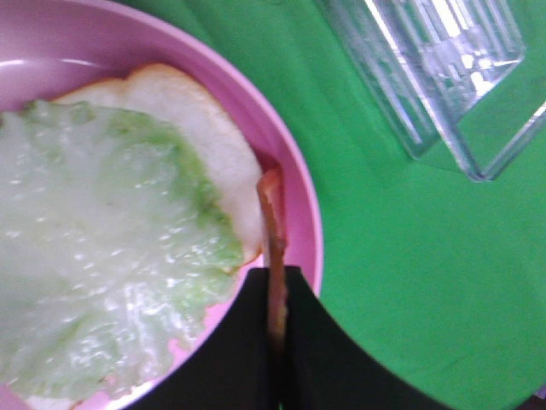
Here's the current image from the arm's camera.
The camera sees pixel column 239, row 33 at a depth of twenty-one centimetres.
The estimated depth of pixel column 55, row 276 from the camera is sixteen centimetres.
The distance from the camera to pixel column 229, row 201 is eighteen centimetres.
